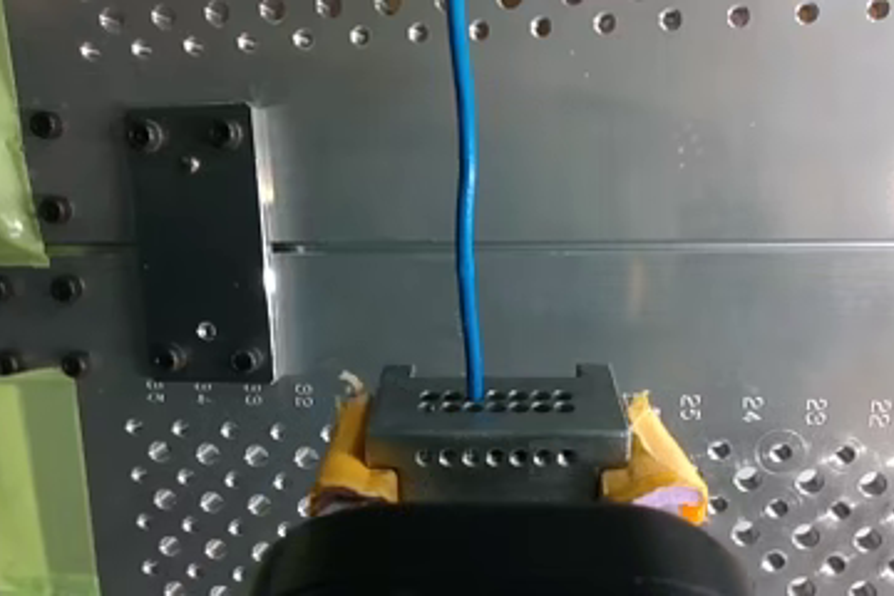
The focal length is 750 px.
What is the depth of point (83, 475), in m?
0.301
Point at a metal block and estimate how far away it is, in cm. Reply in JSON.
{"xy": [192, 155], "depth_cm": 26.2}
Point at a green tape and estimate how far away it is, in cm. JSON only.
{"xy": [23, 406], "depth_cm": 29.8}
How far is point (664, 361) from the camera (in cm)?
25.4
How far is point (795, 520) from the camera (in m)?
0.258
